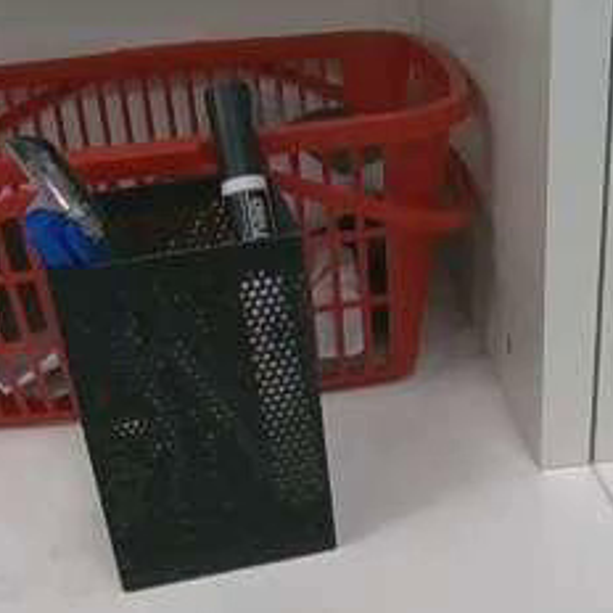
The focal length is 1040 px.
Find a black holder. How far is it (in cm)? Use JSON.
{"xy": [191, 347], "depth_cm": 29.5}
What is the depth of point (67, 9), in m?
0.489
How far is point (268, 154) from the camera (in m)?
0.358
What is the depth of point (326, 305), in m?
0.401
